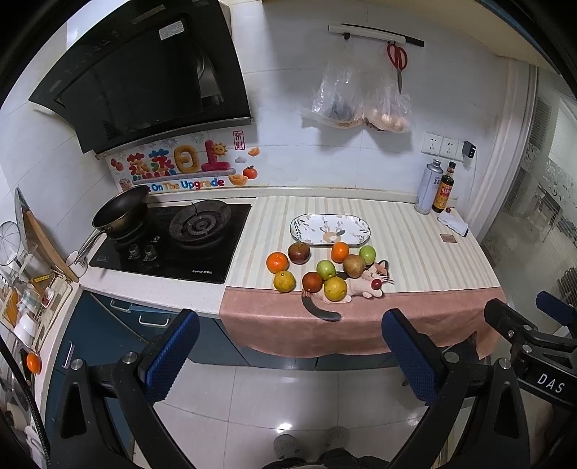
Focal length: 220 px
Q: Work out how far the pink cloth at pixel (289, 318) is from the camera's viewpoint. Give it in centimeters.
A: It's 54.6 centimeters away.
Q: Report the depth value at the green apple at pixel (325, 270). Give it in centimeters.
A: The camera is 59.4 centimeters from the green apple at pixel (325, 270).
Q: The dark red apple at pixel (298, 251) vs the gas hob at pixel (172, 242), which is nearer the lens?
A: Going with the dark red apple.
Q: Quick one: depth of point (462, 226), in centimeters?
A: About 75.7 centimeters.
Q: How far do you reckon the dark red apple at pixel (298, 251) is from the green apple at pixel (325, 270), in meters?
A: I'd say 0.099 meters.
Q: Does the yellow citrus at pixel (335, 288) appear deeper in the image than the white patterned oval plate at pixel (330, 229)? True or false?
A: false
